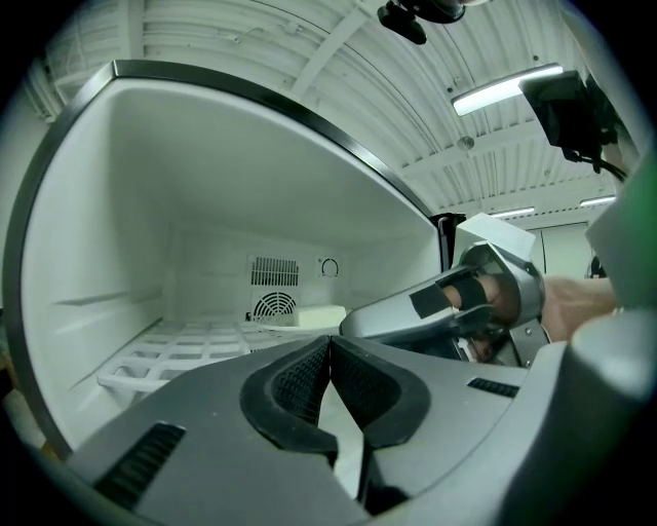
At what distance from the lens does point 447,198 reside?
12.840 ft

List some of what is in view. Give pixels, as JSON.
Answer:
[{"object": "round fan vent", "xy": [275, 306]}, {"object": "plate", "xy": [279, 328]}, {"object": "wire shelf", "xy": [195, 345]}]

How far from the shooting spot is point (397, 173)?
2.821 metres

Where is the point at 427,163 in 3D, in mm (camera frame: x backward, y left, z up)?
(-2586, -2017, 2012)

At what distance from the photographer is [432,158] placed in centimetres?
247.2

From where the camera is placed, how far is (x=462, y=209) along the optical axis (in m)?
3.990

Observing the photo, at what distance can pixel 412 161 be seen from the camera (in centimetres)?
278.5

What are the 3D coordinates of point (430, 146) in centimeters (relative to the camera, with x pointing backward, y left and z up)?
(-226.2, -193.4, 220.6)

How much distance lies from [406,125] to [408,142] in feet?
1.283

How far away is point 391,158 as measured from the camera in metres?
2.668

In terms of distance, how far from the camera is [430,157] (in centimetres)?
249.0

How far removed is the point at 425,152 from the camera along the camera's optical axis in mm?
2450
